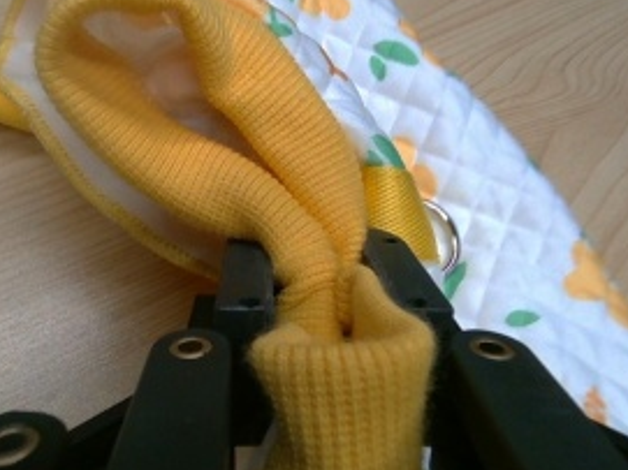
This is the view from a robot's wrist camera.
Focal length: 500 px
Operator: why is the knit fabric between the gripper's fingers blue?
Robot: it's not blue, it's yellow
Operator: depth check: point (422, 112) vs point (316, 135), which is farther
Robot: point (422, 112)
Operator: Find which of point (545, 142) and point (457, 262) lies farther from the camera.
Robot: point (545, 142)
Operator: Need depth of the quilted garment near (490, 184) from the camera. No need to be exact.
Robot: 15 centimeters
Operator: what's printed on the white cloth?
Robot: orange flowers and green leaves
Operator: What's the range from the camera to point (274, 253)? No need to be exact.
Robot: 9 centimeters
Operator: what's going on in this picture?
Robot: a black gripper is holding a piece of ribbed fabric trim attached to a quilted cloth item on a wooden-looking surface.
